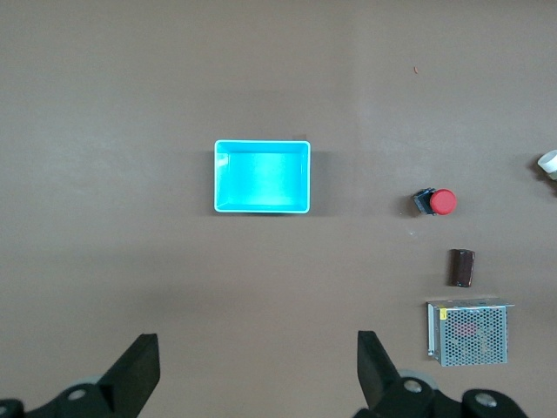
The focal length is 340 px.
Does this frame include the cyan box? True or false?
True

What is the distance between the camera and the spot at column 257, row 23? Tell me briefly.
55.9cm, roughly.

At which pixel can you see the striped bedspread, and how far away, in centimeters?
I don't see the striped bedspread anywhere in the frame.

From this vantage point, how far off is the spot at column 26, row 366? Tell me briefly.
61.0cm from the camera.

